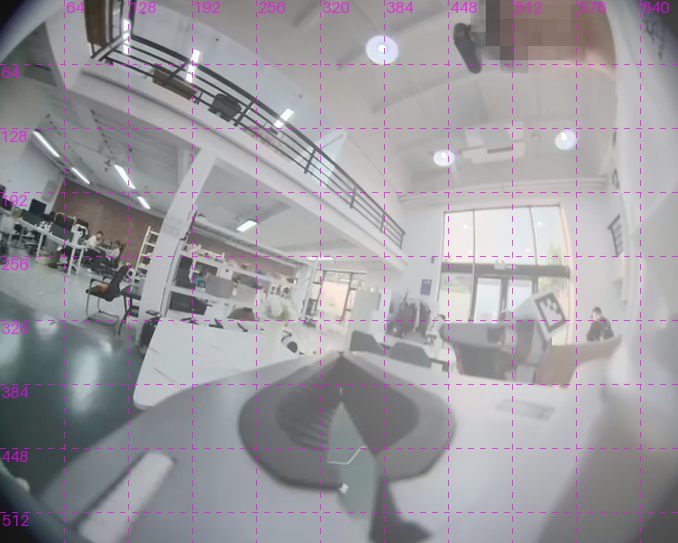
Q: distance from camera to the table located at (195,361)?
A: Approx. 0.5 m
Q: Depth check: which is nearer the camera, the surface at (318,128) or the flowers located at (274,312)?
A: The flowers located at (274,312)
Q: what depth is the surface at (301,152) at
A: Approx. 3.0 m
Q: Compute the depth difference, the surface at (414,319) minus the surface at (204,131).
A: Approx. 2.9 m
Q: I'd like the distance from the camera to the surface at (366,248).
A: Approx. 4.0 m
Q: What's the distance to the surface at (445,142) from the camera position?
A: Approx. 3.9 m
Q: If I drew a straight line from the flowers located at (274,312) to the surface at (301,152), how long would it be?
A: Approx. 3.5 m
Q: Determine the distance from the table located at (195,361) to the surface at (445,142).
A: Approx. 6.3 m
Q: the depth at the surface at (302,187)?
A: Approx. 2.6 m
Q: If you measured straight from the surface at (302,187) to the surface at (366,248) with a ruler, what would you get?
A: Approx. 2.0 m
